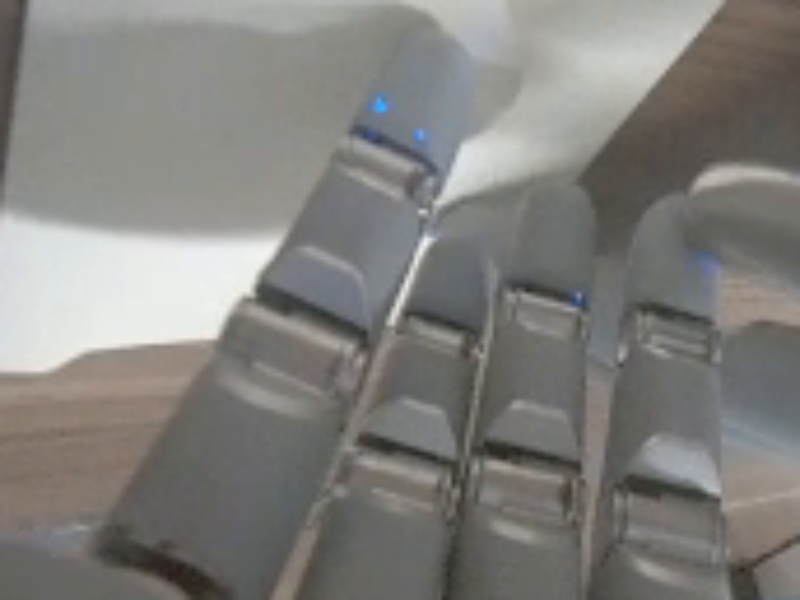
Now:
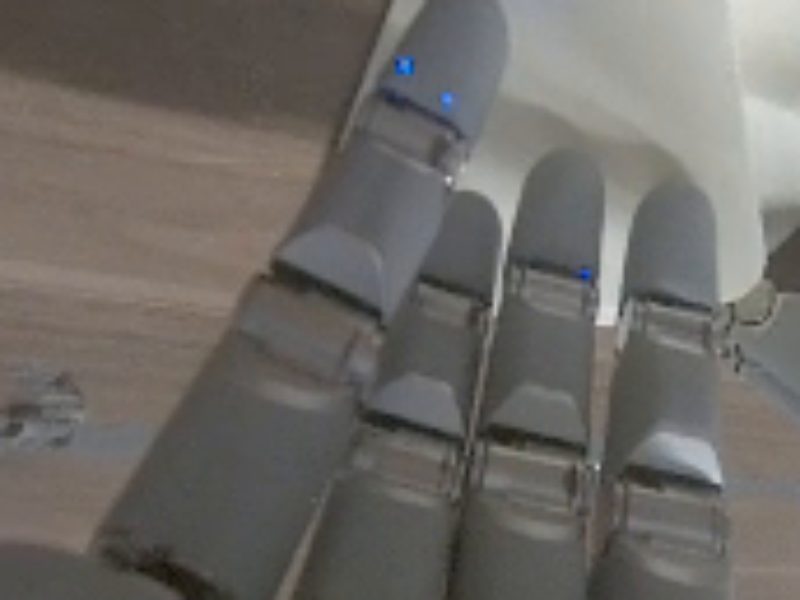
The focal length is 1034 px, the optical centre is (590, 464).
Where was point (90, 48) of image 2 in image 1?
out of view
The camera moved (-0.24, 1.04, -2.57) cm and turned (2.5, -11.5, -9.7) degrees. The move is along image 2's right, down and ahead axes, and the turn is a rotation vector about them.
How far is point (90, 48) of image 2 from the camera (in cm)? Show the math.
Match in image 1: out of view, so can't triangulate
Depth ~ 16.4 cm
